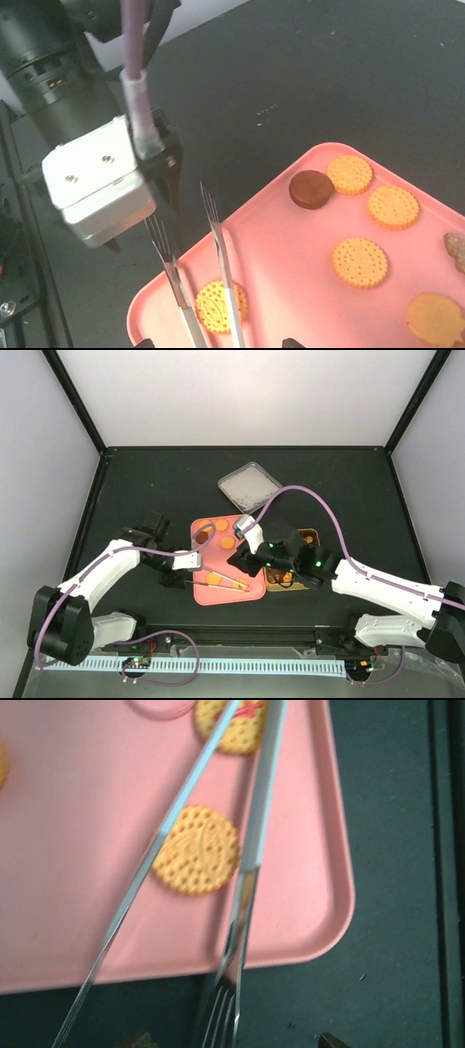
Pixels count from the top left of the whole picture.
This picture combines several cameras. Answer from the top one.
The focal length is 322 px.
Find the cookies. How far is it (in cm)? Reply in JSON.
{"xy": [361, 262], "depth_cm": 29.1}
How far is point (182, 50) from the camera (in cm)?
56.5
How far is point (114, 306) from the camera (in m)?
0.319
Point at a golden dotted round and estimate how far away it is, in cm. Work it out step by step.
Pixel: (349, 174)
Opposite edges: (334, 159), (365, 190)
Span in the image = √((365 − 334)² + (190 − 159)²) = 44 px
True span ≈ 4.8 cm
Depth = focal length × true span ÷ span in the image = 322 × 4.8 ÷ 44 = 35.1 cm
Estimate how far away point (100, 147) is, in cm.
16.5
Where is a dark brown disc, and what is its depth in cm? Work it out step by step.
Pixel: (312, 189)
Opposite edges: (295, 174), (325, 204)
Span in the image = √((325 − 295)² + (204 − 174)²) = 42 px
True span ≈ 4.5 cm
Depth = focal length × true span ÷ span in the image = 322 × 4.5 ÷ 42 = 34.5 cm
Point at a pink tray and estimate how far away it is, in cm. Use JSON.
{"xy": [287, 244], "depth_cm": 32.4}
